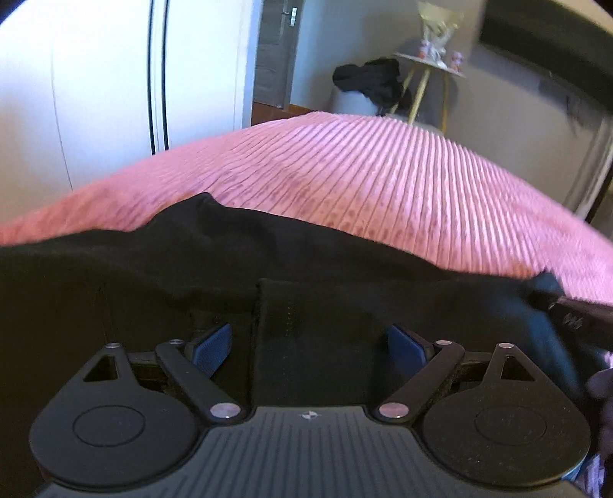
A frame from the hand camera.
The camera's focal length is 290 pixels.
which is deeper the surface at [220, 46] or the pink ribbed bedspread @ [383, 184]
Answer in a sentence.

The more distant is the surface at [220, 46].

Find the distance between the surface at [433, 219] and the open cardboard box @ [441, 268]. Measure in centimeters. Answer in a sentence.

I can't find the open cardboard box in this picture.

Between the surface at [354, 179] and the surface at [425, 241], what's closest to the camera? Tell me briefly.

Going with the surface at [425, 241].

